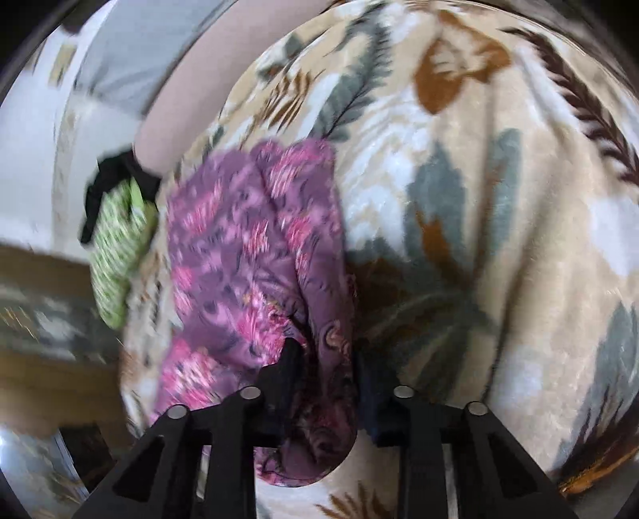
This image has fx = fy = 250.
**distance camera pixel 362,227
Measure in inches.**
6.1 in.

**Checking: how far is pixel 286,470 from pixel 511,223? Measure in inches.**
5.8 in.

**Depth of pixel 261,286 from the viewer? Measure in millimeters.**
150 mm.

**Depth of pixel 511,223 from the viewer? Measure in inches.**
3.2 in.

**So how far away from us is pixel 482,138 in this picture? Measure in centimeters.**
9.8 cm.

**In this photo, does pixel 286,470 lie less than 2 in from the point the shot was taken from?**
No.

